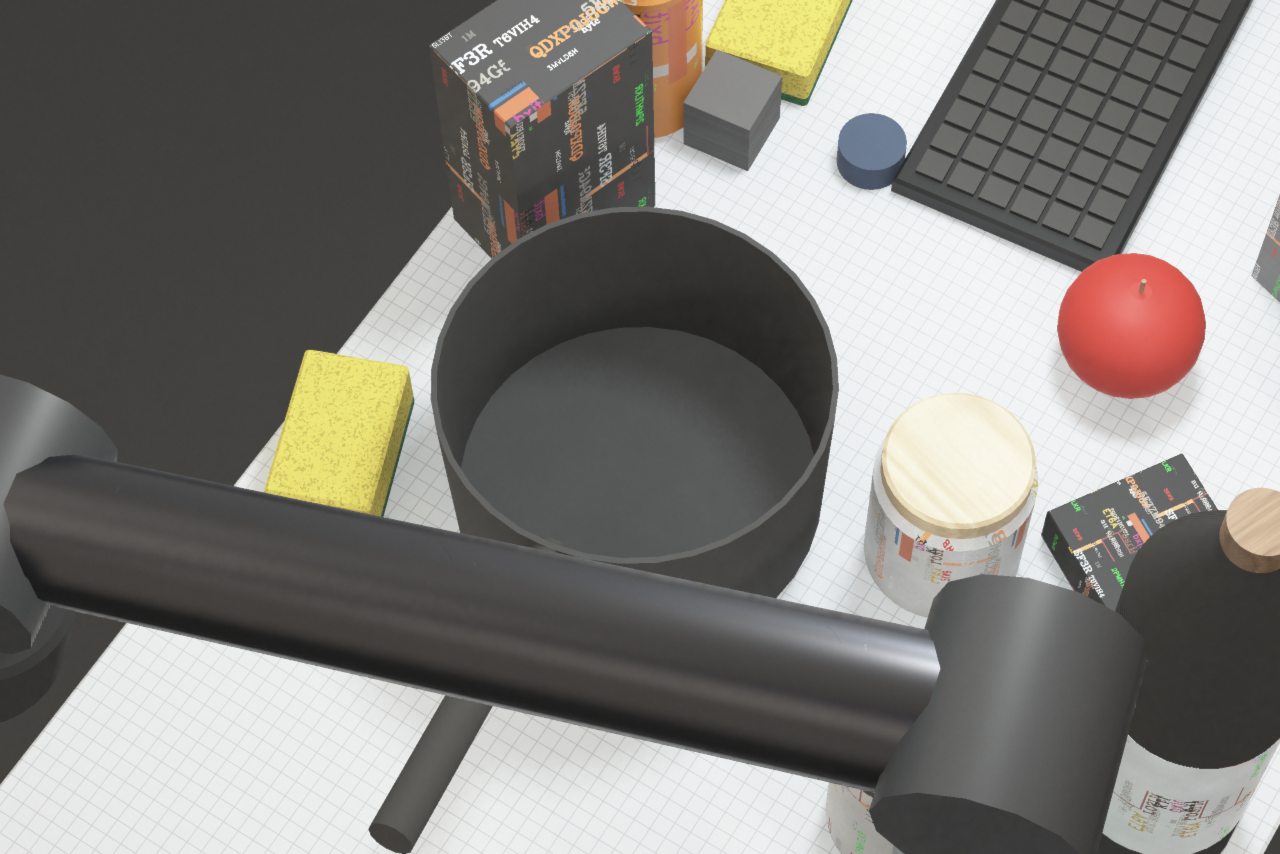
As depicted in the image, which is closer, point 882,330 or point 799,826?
point 799,826

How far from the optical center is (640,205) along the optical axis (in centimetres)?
150.0

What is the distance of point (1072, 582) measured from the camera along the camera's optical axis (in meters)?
1.395

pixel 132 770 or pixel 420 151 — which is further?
pixel 420 151

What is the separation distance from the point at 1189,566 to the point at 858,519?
0.333m

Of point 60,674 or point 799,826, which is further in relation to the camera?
point 60,674

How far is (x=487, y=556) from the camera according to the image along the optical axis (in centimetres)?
78.1

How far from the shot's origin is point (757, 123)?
4.914 ft

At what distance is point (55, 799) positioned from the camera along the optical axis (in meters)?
1.355

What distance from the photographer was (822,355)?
1357 millimetres

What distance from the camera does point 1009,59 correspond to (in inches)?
60.47

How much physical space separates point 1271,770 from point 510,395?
43.9cm

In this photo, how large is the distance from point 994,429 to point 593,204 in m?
0.270

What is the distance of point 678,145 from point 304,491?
307 mm

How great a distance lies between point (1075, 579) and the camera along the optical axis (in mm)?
1388

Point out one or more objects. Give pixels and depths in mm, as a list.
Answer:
- pot (627, 421): 1445 mm
- cap (871, 150): 1505 mm

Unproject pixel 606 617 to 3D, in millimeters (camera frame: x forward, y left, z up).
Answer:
(761, 9, -53)

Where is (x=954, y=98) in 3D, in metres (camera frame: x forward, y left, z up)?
(1.528, -0.177, 0.184)
